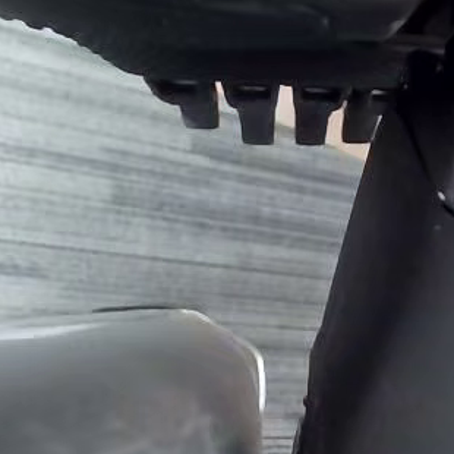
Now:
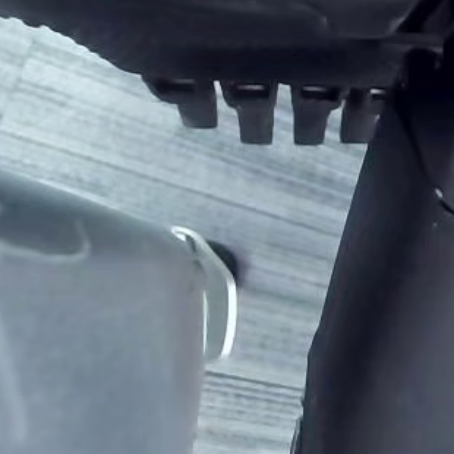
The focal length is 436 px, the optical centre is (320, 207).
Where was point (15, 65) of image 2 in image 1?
out of view
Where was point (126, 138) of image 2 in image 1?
[59, 215]
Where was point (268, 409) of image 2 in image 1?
out of view
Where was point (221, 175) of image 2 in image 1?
[164, 235]
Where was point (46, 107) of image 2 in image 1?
out of view
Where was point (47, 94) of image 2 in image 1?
out of view
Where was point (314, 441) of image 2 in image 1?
on the gripper
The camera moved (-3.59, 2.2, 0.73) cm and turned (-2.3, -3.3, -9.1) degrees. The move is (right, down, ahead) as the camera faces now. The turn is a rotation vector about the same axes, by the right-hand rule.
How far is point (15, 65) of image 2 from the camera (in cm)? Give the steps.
Same point in image 1: out of view, so can't triangulate
Estimated depth ≈ 44.2 cm
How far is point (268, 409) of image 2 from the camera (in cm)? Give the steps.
Same point in image 1: out of view, so can't triangulate
Estimated depth ≈ 48.1 cm
